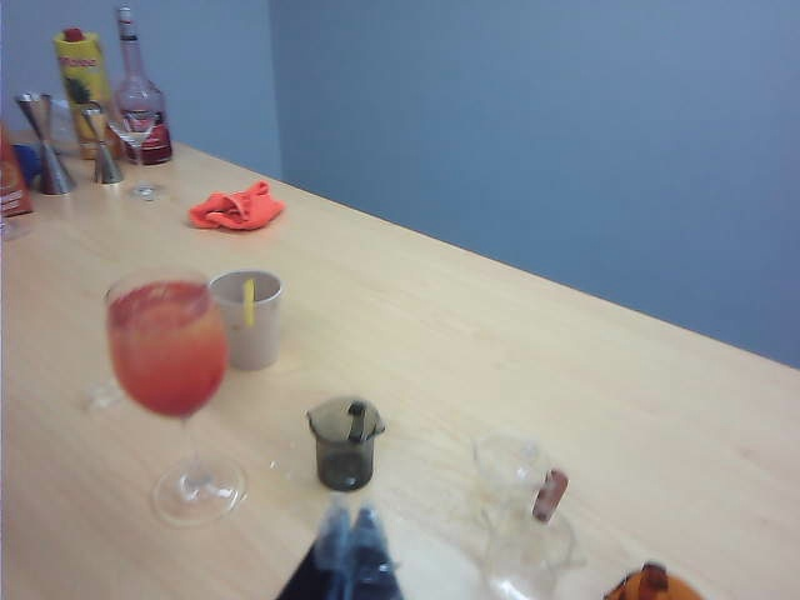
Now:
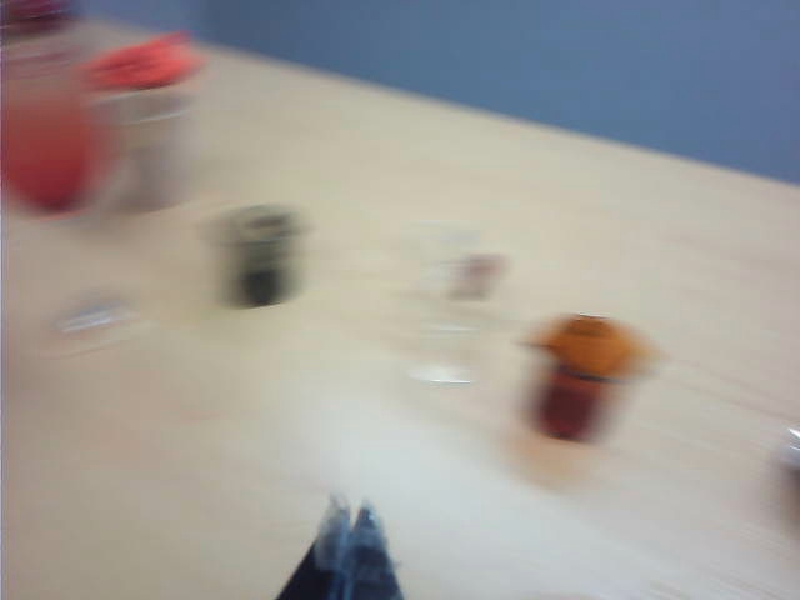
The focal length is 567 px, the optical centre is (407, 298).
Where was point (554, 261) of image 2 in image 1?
[621, 469]
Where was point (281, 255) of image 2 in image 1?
[365, 452]
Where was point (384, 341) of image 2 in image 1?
[453, 550]
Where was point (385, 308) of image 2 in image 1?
[455, 508]
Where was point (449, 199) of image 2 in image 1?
[520, 381]
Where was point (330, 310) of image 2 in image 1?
[404, 506]
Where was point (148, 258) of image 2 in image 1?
[244, 427]
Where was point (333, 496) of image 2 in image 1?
out of view
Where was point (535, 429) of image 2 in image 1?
out of view
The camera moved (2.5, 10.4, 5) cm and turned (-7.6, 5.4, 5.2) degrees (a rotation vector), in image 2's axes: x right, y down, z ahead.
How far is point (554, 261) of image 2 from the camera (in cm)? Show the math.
In image 1: (621, 469)
Lens distortion: small
With the camera's turn undone = (621, 469) rotated by (7.6, -5.4, -5.2) degrees = (567, 369)
Parallax in y = 369 − 261 = 108 px
Pixels from centre = 369 − 298 = 71 px
Depth = (focal length × move down − pixels from centre × move ahead) ÷ parallax = (567 × 10.4 − 71 × 5) ÷ 108 = (5896.8 − 355) ÷ 108 = 5541.8 ÷ 108 = 51.3 cm
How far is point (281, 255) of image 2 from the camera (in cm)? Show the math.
In image 1: (365, 452)
Lens distortion: small
With the camera's turn undone = (365, 452) rotated by (7.6, -5.4, -5.2) degrees = (323, 380)
Parallax in y = 380 − 255 = 125 px
Pixels from centre = 380 − 298 = 82 px
Depth = (focal length × move down − pixels from centre × move ahead) ÷ parallax = (567 × 10.4 − 82 × 5) ÷ 125 = (5896.8 − 410) ÷ 125 = 5486.8 ÷ 125 = 43.9 cm
